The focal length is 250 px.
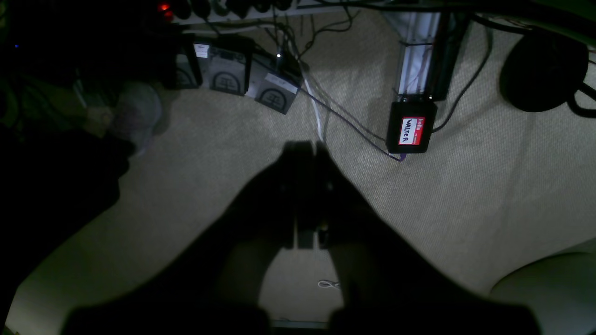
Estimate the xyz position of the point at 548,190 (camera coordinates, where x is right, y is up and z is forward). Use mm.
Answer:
(379, -32, 384)

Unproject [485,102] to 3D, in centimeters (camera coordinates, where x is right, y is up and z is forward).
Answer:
(24.0, 8.9, 32.9)

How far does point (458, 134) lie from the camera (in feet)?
1.17

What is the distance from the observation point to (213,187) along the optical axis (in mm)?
431

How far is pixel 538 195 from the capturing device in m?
0.39

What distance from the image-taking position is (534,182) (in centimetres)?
38.0

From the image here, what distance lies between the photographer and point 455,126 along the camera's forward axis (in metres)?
0.35

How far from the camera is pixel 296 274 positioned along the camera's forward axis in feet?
1.61

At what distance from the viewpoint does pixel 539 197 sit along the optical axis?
392 millimetres

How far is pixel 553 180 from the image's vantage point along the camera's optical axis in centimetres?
37.4

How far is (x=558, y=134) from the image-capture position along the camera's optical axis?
1.111 ft

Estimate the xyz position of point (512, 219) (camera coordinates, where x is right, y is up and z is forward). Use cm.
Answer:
(35.3, -8.4, 42.2)
